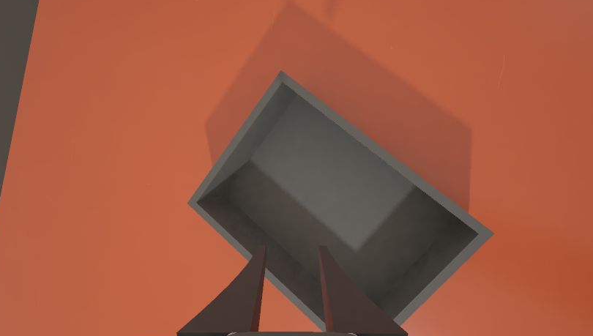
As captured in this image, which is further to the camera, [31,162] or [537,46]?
[31,162]

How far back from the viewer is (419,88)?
237mm

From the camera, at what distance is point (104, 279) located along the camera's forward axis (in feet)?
1.08

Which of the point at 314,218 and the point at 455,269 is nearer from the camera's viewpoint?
the point at 455,269

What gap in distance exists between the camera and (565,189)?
0.22 meters

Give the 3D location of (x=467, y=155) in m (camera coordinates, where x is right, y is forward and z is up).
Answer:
(0.135, 0.231, 0.010)

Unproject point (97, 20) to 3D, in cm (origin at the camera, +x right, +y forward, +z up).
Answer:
(-21.8, 31.4, 16.2)

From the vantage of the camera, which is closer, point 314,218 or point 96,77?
point 314,218

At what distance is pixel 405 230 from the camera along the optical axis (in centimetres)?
24.3

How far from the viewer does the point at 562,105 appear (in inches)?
8.43

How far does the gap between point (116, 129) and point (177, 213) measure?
0.380 ft

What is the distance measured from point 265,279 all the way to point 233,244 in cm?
7.1

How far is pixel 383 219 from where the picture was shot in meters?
0.25

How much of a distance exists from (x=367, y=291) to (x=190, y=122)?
0.757ft

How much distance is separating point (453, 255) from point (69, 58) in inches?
16.85

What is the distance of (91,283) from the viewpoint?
33.4 centimetres

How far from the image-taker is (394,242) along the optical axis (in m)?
0.24
